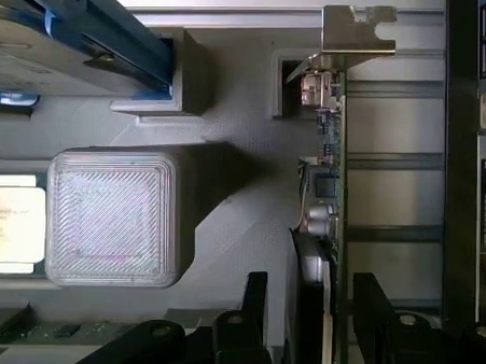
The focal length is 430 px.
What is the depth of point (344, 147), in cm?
14.6
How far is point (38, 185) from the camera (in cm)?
21.4
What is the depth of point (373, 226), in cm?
22.9
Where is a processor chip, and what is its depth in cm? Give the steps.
Position in the image: (4, 219)
Edges: (3, 263), (5, 188)
Apparent size = √((5 - 3)² + (263 - 188)²) = 75 px
Physical size ≈ 3.7 cm
Depth = focal length × physical size / apparent size = 430 × 3.7 / 75 = 21.2 cm
